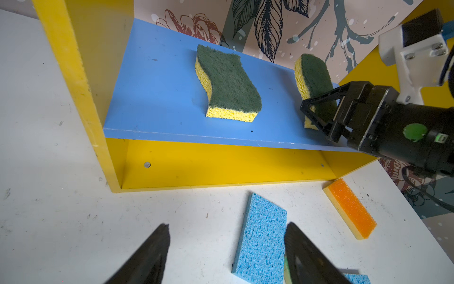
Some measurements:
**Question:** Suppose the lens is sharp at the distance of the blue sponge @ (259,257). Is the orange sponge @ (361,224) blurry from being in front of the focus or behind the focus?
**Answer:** Behind the focus

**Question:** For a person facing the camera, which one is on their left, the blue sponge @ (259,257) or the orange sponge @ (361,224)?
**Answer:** The orange sponge

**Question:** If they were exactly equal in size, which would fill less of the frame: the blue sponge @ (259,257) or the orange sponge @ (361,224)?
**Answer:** The orange sponge

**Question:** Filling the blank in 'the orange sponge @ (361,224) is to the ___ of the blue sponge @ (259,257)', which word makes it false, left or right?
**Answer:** Left

